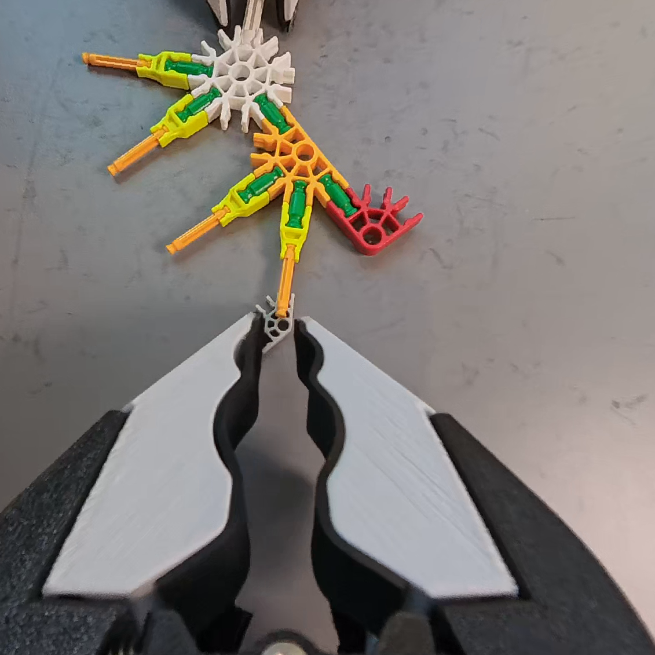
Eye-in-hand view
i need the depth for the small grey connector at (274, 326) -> About 16.0 centimetres.
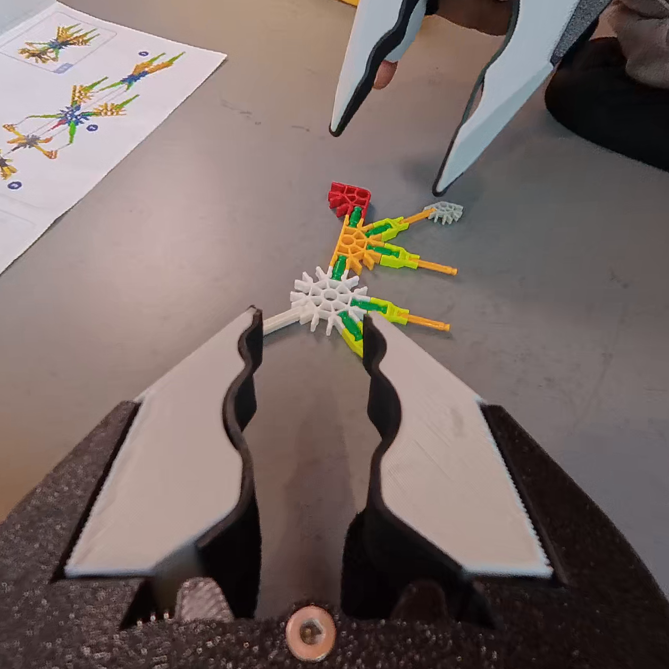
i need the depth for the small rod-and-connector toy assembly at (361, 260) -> About 22.9 centimetres.
